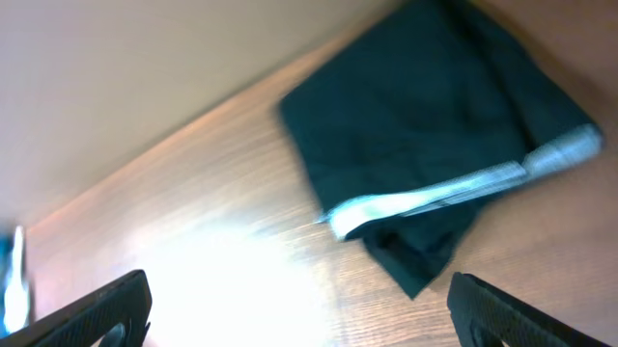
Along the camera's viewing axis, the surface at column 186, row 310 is 43.0 cm out.
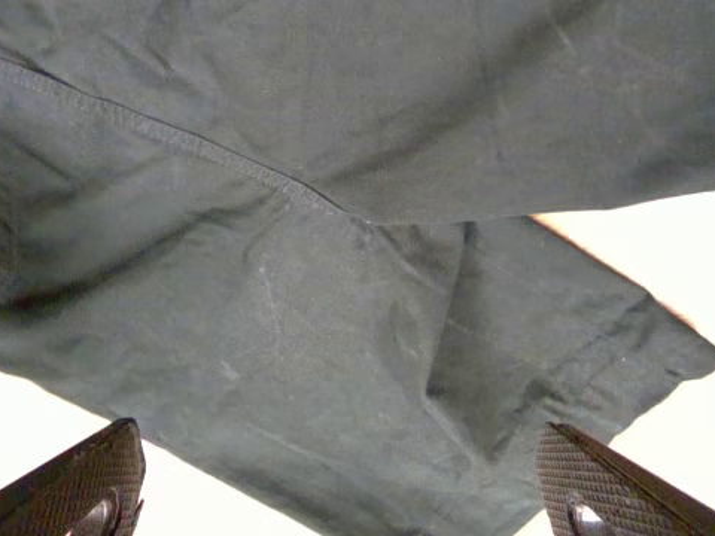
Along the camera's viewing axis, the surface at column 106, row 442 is 7.9 cm out.
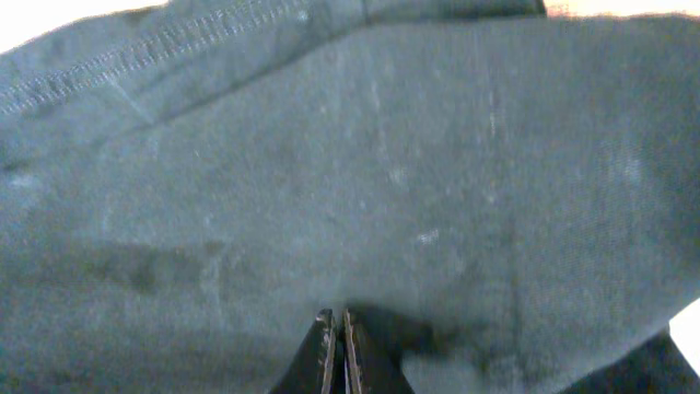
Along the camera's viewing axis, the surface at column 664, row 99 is 11.7 cm out.
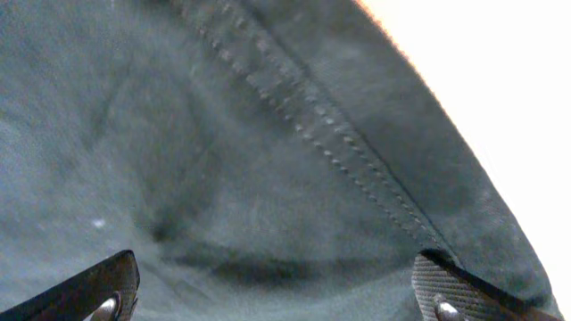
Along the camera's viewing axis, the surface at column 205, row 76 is 7.8 cm out.
